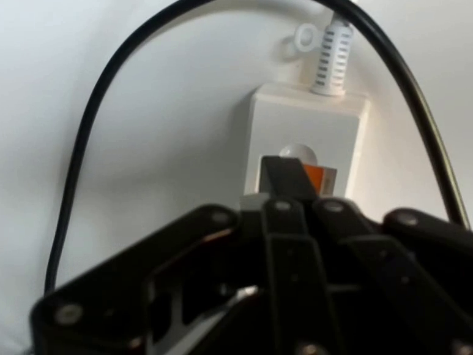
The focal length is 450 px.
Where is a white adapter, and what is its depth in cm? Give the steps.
Position in the image: (307, 125)
Endpoints: (249, 137), (361, 145)
Apparent size = √((361 - 249)² + (145 - 137)²) = 112 px
Physical size ≈ 4.8 cm
Depth = focal length · physical size / apparent size = 450 · 4.8 / 112 = 19.3 cm
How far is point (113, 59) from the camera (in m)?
0.249
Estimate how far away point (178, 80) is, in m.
0.244
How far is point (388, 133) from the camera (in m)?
0.212
